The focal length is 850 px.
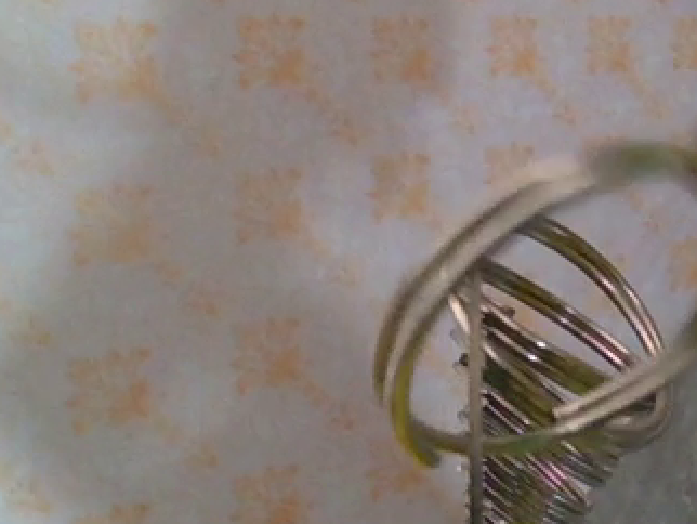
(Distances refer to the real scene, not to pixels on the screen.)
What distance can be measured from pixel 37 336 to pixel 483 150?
31.7 cm

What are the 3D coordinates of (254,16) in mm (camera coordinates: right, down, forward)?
(-57, -152, 539)

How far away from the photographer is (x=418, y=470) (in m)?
0.602

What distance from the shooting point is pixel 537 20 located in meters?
0.629

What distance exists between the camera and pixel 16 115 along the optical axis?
1.599 feet

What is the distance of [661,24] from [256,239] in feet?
1.281

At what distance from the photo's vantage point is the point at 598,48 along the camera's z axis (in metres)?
0.655

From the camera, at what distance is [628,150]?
0.673m

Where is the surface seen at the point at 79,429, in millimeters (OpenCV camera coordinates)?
(-150, 95, 507)

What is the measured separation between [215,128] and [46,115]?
0.306ft

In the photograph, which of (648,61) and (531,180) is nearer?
(531,180)

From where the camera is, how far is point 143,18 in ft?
1.680

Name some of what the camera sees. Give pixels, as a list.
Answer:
- keyring (537, 325)

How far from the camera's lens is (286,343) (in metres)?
0.558

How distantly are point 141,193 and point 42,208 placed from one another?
0.054 metres

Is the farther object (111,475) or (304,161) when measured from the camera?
(304,161)

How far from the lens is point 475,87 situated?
0.610 meters
